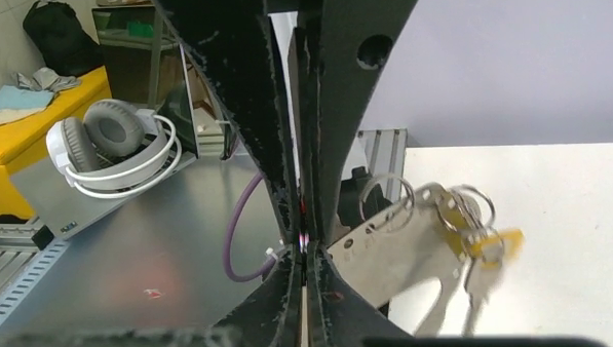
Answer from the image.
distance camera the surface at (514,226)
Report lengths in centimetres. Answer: 50.6 cm
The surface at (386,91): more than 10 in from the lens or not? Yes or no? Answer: Yes
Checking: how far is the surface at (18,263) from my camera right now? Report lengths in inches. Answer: 24.5 in
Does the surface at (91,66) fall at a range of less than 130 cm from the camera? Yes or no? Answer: No
